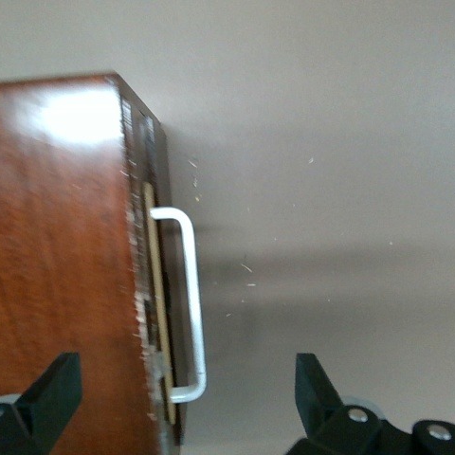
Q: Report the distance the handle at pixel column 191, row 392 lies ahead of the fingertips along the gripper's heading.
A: Around 5.3 in forward.
